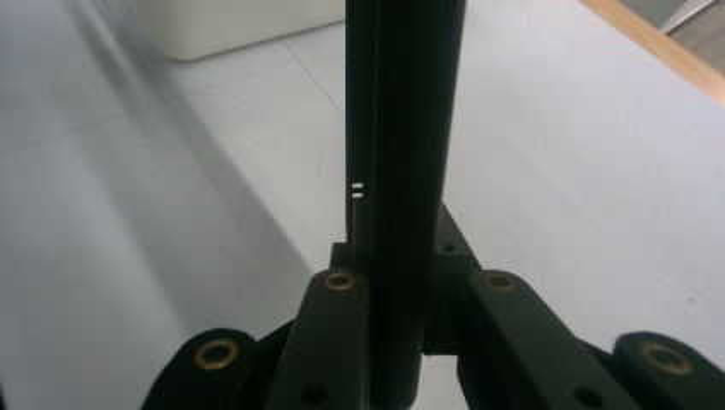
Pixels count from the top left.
Which is more close to camera, the point at [315, 323] or the point at [599, 240]?
Answer:
the point at [315, 323]
Report the depth value at the point at [260, 363].
Answer:
6.1 centimetres
Quick one: depth of the point at [190, 185]?
Answer:
20.0 centimetres
